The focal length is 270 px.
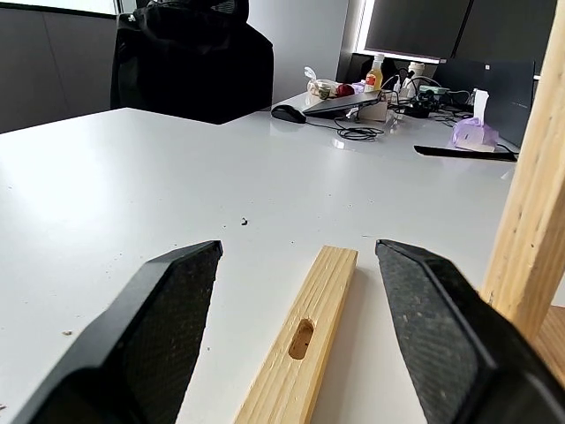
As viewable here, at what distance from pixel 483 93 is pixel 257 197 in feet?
2.389

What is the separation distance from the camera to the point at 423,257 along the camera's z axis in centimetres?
7.3

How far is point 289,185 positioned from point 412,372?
34.6cm

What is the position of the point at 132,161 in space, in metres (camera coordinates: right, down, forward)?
(-0.243, -0.105, 0.410)

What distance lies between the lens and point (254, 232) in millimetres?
290

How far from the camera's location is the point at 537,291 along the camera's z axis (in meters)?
0.144

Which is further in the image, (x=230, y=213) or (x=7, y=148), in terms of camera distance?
(x=7, y=148)

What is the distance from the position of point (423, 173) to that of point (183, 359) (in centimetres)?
54.8

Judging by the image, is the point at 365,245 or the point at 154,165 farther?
the point at 154,165

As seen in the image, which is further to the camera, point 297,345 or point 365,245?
point 365,245

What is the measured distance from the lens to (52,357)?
6.26 inches

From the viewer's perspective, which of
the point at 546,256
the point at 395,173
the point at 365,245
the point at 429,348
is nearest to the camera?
the point at 429,348

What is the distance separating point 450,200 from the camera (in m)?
0.420

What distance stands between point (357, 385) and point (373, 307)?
0.068m

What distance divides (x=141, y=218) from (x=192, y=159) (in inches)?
7.24

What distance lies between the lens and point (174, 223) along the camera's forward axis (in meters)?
0.286

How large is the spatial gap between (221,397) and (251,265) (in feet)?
0.369

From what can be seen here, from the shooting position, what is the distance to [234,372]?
16.5 centimetres

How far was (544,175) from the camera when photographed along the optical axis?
131 millimetres

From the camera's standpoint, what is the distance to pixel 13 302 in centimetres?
18.6

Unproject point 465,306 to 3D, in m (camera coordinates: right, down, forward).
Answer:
(0.037, 0.016, 0.057)

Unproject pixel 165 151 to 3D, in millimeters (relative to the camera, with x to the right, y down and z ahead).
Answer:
(-216, -134, 458)

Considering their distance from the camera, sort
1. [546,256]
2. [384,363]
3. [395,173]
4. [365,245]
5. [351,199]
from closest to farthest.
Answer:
[546,256] < [384,363] < [365,245] < [351,199] < [395,173]
